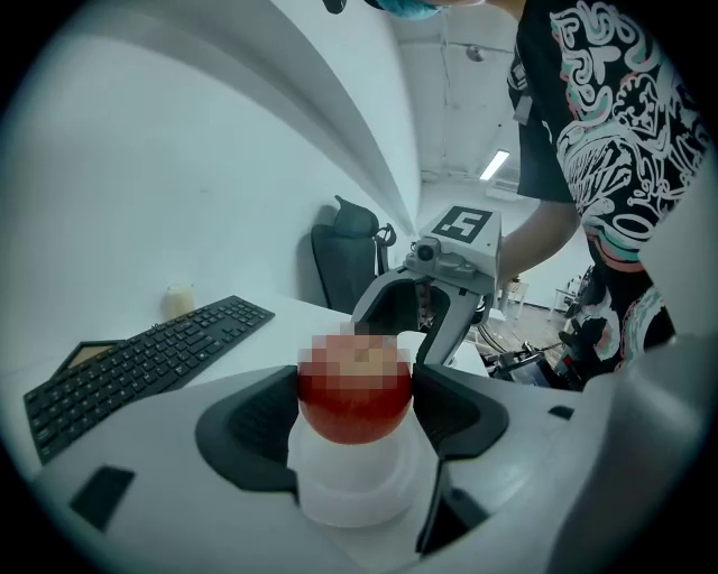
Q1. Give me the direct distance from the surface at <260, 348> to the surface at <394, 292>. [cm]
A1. 24.6 cm.

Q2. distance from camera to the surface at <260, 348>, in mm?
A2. 261 mm.

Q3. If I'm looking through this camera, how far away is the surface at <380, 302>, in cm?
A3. 18.1 cm.

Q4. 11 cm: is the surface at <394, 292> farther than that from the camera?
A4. Yes.

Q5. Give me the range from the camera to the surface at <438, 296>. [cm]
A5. 16.1 cm.

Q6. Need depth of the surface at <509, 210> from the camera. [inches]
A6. 113.6 in.

